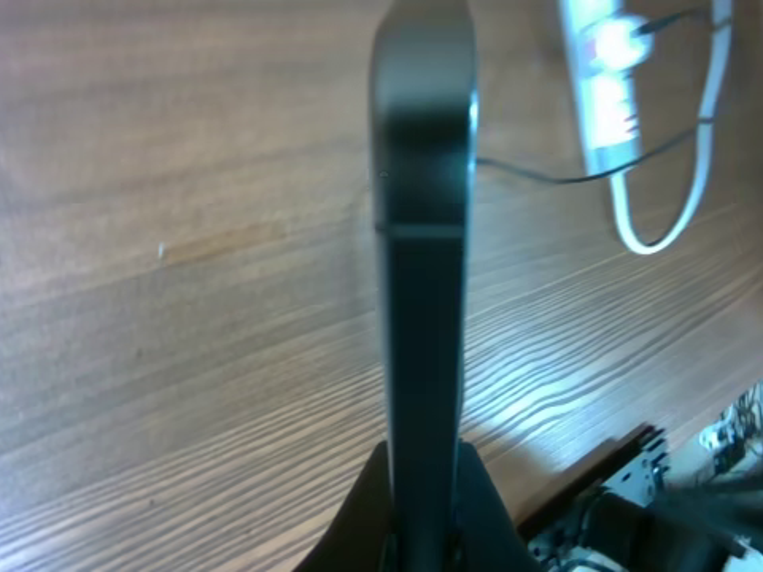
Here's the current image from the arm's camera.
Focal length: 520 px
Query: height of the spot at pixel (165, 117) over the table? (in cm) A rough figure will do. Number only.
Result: 0
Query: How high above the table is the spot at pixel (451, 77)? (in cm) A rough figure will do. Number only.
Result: 35
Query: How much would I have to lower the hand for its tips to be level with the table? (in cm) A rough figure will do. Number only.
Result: 30
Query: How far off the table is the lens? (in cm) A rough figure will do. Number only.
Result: 38
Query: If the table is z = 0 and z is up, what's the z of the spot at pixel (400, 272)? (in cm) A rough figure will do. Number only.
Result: 34
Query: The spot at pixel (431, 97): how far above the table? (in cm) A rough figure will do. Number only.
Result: 34
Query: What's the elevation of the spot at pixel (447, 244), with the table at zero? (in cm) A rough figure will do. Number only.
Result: 34
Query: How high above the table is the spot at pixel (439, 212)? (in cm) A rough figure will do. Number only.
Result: 34
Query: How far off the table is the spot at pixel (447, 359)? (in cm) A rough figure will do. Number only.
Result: 34
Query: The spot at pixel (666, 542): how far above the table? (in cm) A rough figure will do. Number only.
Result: 12
